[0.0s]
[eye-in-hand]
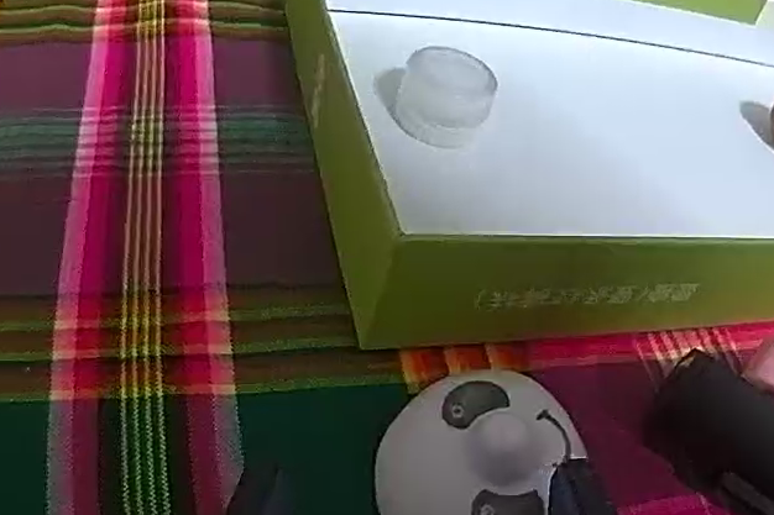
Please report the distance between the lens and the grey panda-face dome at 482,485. approximately 13.2 centimetres
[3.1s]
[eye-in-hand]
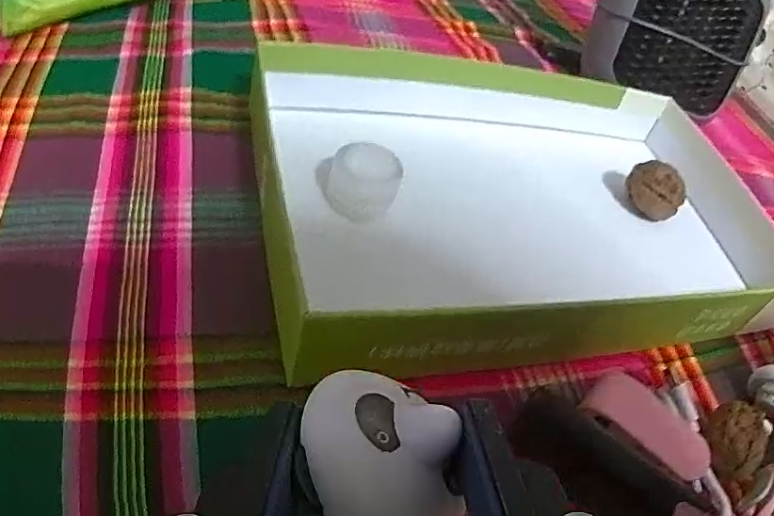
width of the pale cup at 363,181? approximately 3.0 centimetres
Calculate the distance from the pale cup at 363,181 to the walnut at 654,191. approximately 14.9 centimetres
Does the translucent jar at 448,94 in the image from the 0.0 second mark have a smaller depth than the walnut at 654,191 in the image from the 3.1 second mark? yes
